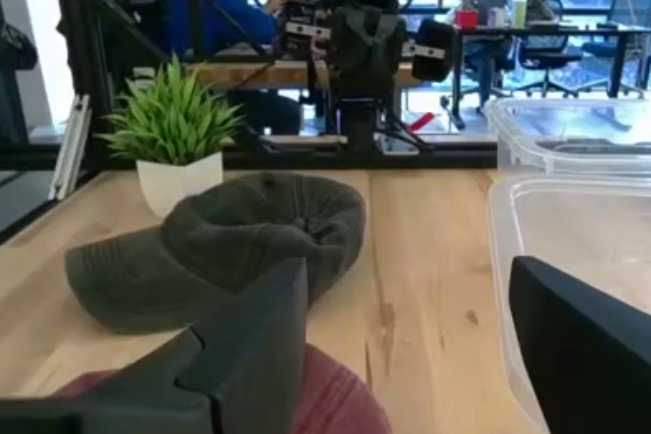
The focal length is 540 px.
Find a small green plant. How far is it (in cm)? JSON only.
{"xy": [175, 121], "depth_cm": 55.6}
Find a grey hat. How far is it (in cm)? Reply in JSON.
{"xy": [152, 278], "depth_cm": 40.9}
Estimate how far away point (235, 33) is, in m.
2.034
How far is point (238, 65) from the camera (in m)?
1.852
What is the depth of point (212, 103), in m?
0.592
